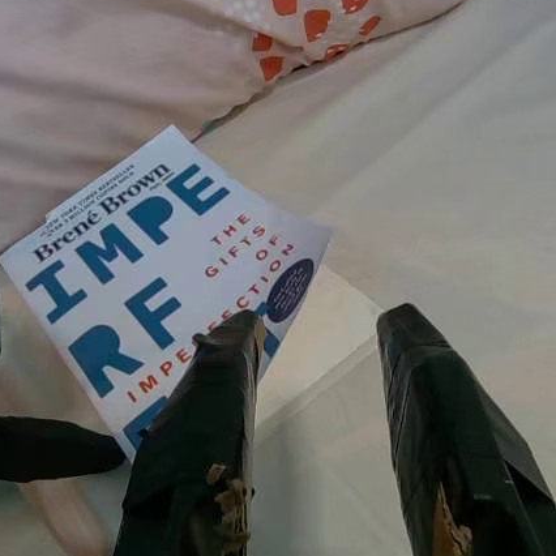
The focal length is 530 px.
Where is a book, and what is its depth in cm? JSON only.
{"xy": [159, 273], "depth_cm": 28.7}
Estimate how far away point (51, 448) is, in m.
0.211
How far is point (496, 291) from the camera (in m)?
0.293
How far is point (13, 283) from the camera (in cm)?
31.3
